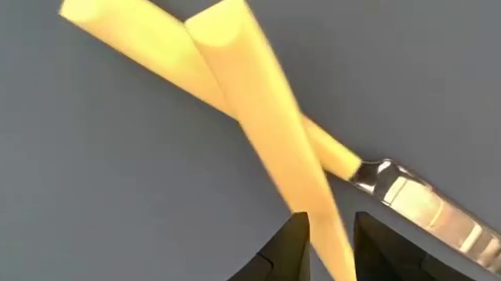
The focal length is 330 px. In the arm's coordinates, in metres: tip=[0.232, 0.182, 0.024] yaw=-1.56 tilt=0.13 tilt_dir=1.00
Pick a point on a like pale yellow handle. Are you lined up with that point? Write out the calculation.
Like pale yellow handle: at (228, 34)
Where the gripper would land: (329, 219)
Offset right in the picture ≈ -0.029 m
Offset up in the picture ≈ 0.061 m
Picture right, in the arm's axes = (cos(yaw), sin(yaw)) = (cos(-1.56), sin(-1.56)) = (0.011, -1.000)
Picture up, in the arm's axes = (-sin(yaw), cos(yaw)) = (1.000, 0.011)
Move = offset right · picture right + offset up · picture up = -0.029 · (0.011, -1.000) + 0.061 · (1.000, 0.011) = (0.061, 0.030) m
New position = tip + move = (0.232, 0.182) + (0.061, 0.030) = (0.293, 0.212) m
Length of the move = √(0.061² + 0.030²) = 0.068 m
Lined up (within 0.02 m)? 0.068 ≥ 0.02, so no
